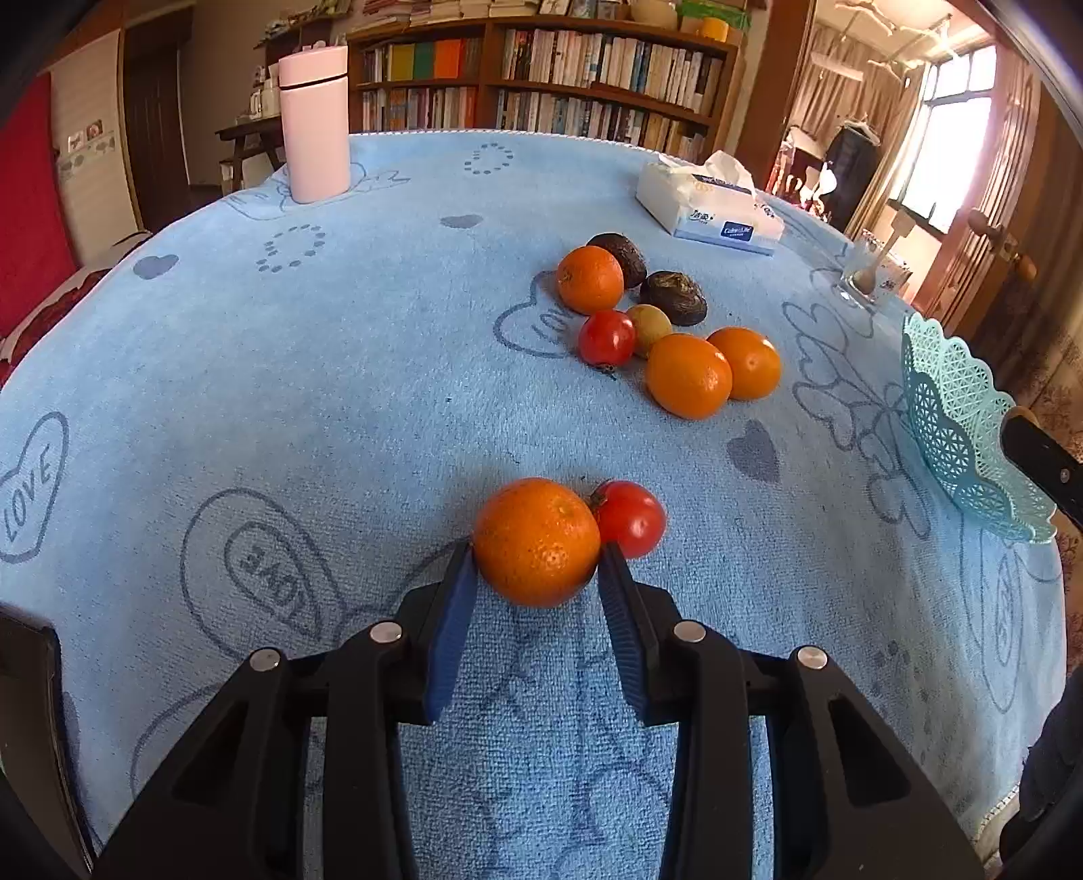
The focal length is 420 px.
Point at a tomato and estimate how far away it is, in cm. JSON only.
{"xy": [630, 518], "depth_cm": 13.0}
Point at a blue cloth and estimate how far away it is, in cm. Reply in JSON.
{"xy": [271, 407], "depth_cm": 15.6}
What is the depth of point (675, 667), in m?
0.069
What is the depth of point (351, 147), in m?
0.355
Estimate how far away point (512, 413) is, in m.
0.173
